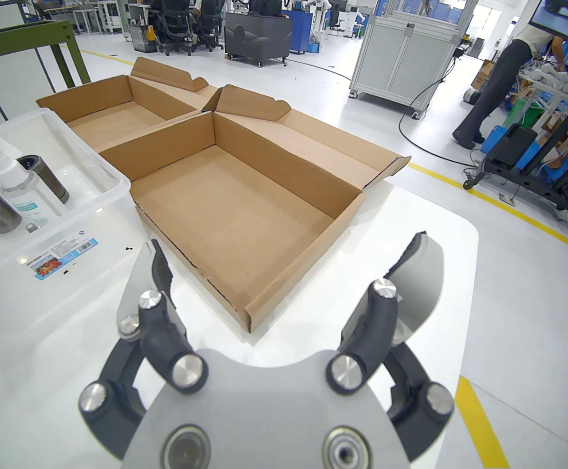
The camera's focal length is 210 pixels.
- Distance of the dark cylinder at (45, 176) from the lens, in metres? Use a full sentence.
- From the viewpoint of this photo, the dark cylinder at (45, 176) is 0.282 metres away.
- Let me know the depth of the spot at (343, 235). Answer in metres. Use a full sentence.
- In this image, the depth of the spot at (343, 235) is roughly 0.313 metres.
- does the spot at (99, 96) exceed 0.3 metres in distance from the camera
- yes
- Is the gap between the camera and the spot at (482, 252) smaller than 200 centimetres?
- yes
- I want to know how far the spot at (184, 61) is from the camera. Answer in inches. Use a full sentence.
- Looking through the camera, the spot at (184, 61) is about 123.6 inches away.
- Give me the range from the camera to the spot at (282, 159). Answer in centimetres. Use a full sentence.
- The distance from the camera to the spot at (282, 159) is 34.8 centimetres.
